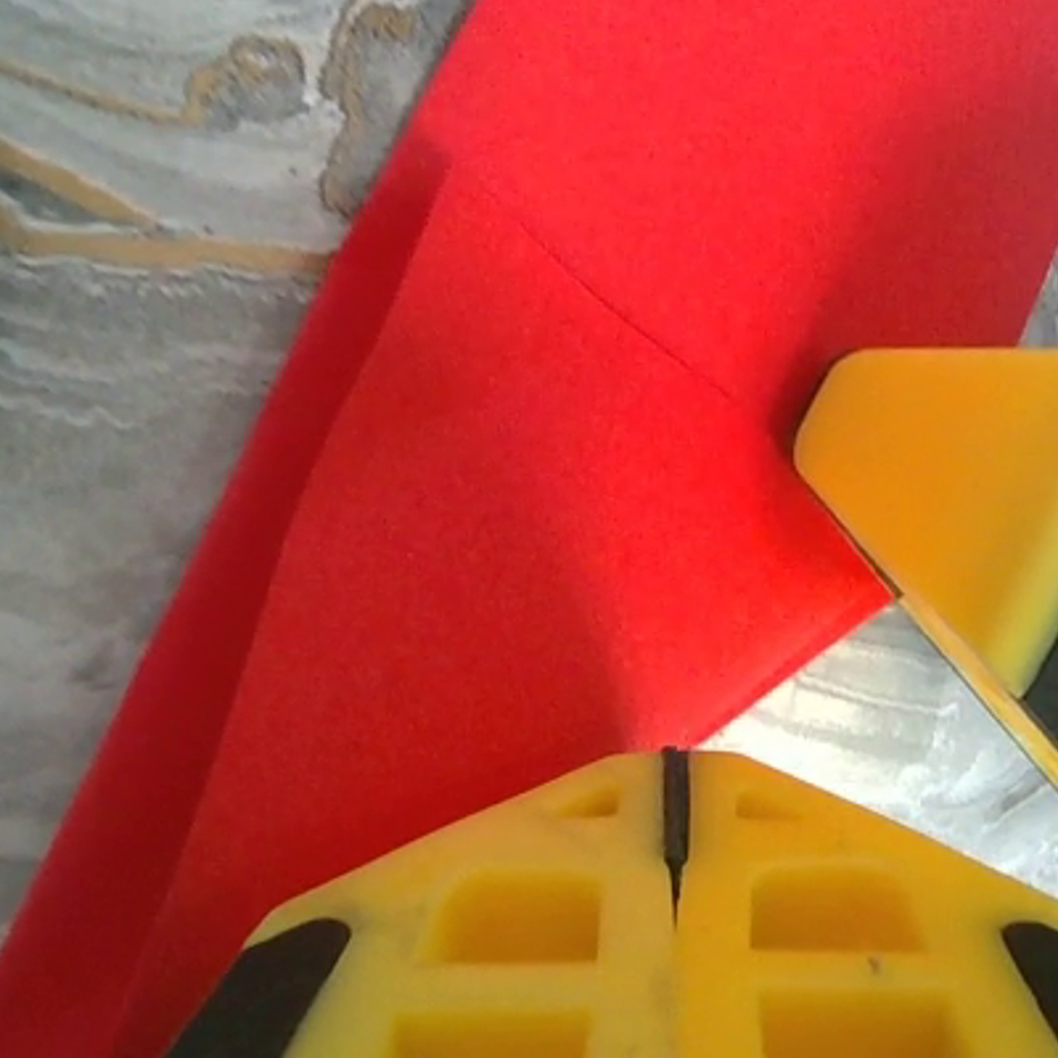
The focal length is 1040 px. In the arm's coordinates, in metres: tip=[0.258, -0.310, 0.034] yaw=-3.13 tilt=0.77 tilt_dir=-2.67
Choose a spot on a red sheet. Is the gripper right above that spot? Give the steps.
Red sheet: pixel (765, 107)
Where the gripper would land: (545, 742)
Gap right in the image: about 0.029 m
Gap up in the image: about 0.066 m
Image right, in the arm's axes = (cos(yaw), sin(yaw)) = (cos(-3.13), sin(-3.13)) = (-1.000, -0.012)
Image up, in the arm's axes = (-sin(yaw), cos(yaw)) = (0.012, -1.000)
Move = gap right * image right + gap up * image up = 0.029 * (-1.000, -0.012) + 0.066 * (0.012, -1.000) = (-0.028, -0.066) m
Goal = tip + move = (0.258, -0.310) + (-0.028, -0.066) = (0.230, -0.376) m
Length of the move = sqrt((-0.028)^2 + (-0.066)^2) = 0.072 m
Lined up (within 0.02 m)? 0.072 >= 0.02, so no
